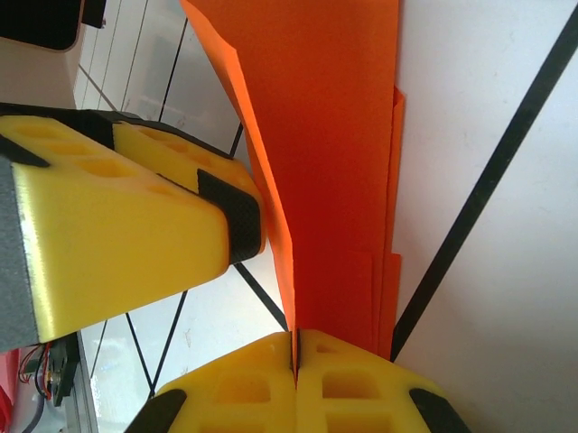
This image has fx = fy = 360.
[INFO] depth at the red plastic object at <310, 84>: 92 mm.
